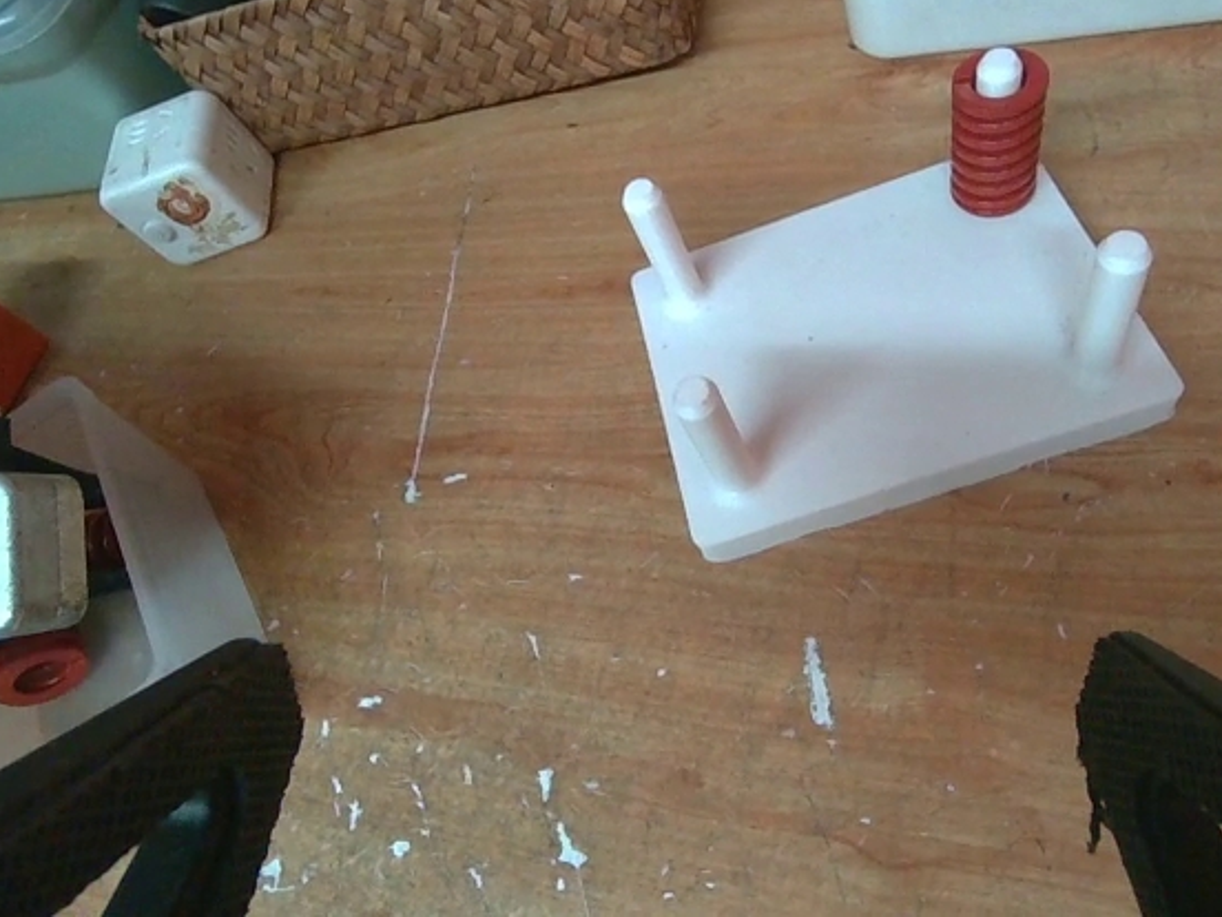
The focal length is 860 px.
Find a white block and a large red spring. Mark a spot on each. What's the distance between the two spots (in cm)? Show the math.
White block: at (879, 335), depth ~ 29.8 cm
Large red spring: at (992, 129), depth ~ 27.6 cm
Difference across the image ~ 7.2 cm
Depth difference = 29.8 - 27.6 = 2.2 cm
Distance = sqrt(difference across the image**2 + depth difference**2) = sqrt(7.2**2 + 2.2**2) = 7.5 cm
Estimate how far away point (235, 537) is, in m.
0.350
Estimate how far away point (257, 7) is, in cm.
38.8
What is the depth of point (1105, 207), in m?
0.316
